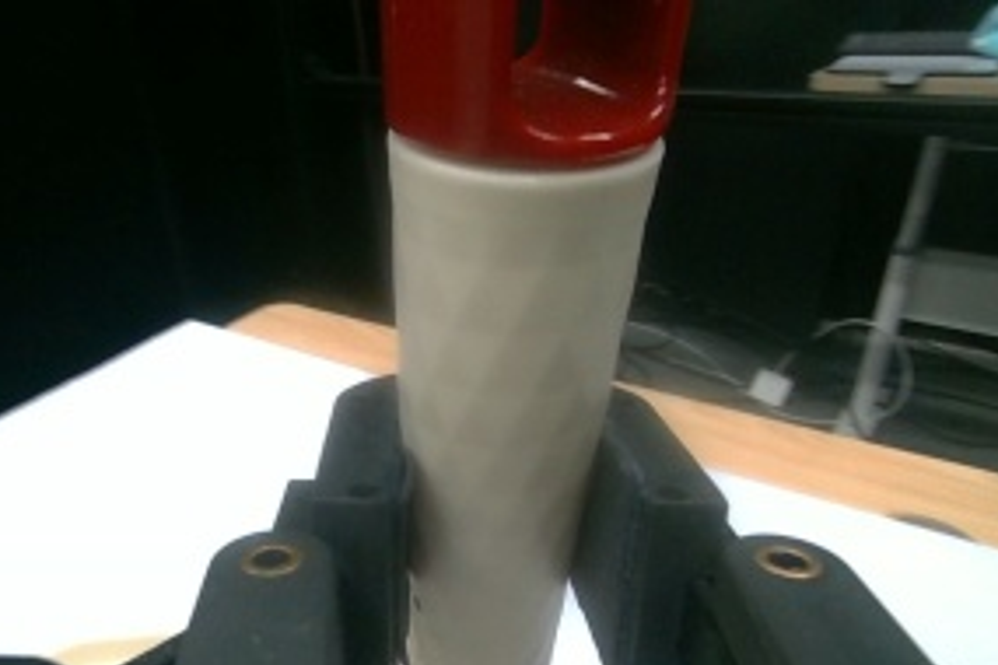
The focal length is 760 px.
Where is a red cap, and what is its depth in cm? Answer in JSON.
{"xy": [565, 106], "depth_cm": 6.5}
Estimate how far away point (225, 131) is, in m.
1.380
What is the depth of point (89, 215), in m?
1.204
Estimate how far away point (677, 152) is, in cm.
172.5
